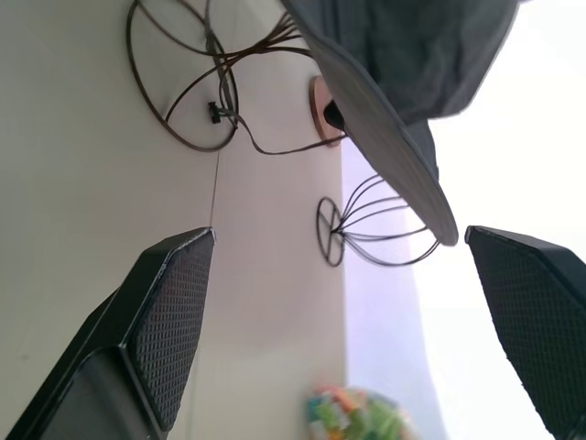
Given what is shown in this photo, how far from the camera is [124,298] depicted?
0.066m

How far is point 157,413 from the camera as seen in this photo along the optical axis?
0.064 meters

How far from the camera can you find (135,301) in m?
0.065

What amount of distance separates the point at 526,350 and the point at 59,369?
0.292 feet

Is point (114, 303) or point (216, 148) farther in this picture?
point (216, 148)

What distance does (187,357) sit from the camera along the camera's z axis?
7.9 cm

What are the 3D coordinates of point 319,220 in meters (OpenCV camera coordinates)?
(0.052, 0.002, 0.607)

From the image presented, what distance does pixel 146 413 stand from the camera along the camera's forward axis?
0.063m

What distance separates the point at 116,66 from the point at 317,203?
39.6 centimetres

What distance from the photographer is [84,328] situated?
0.201 feet

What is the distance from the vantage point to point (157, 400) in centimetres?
6.4

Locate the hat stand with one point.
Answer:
(214, 96)

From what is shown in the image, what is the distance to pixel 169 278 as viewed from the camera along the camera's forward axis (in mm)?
70

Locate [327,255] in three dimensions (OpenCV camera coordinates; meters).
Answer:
(0.065, 0.060, 0.602)

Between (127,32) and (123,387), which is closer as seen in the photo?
(123,387)

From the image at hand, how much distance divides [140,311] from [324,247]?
56.3 centimetres

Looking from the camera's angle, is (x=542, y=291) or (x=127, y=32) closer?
(x=542, y=291)

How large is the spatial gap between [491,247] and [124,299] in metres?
0.087
